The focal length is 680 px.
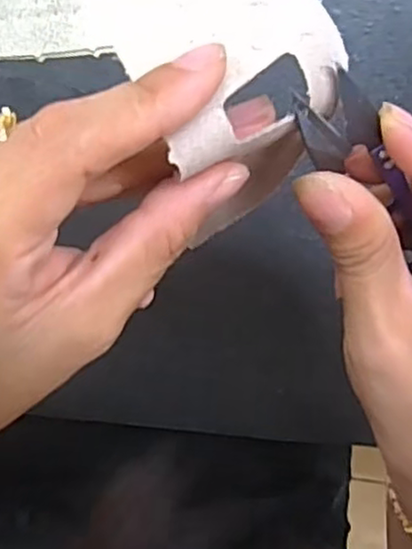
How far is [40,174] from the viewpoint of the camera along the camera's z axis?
13.5 cm

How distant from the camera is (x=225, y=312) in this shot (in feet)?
1.187

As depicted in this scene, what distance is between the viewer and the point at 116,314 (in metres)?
0.178

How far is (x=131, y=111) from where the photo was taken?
0.140 meters

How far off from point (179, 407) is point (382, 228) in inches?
7.87

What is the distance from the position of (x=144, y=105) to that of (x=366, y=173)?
0.276 feet

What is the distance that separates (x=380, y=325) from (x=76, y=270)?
0.085 meters

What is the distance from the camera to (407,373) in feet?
0.647

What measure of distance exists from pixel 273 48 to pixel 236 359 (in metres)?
0.227

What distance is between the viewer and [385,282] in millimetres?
193

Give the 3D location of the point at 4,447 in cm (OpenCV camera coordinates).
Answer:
(-10.8, 8.9, 38.3)

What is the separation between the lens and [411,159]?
17.6 cm

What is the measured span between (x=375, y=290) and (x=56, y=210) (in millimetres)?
96

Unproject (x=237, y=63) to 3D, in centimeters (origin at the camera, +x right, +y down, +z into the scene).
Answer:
(0.8, -5.1, 15.8)

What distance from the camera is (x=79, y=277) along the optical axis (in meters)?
0.172

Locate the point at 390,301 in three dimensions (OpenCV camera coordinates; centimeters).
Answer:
(5.1, 0.7, 19.5)

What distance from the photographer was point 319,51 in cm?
16.1
